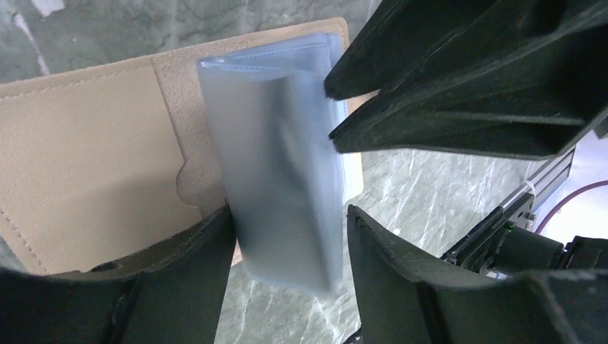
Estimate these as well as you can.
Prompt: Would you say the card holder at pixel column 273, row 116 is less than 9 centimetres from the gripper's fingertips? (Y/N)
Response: Y.

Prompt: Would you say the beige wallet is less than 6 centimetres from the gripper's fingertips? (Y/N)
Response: N.

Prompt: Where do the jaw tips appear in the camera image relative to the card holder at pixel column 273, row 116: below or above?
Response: Below.

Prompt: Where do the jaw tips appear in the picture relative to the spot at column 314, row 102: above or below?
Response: Below.

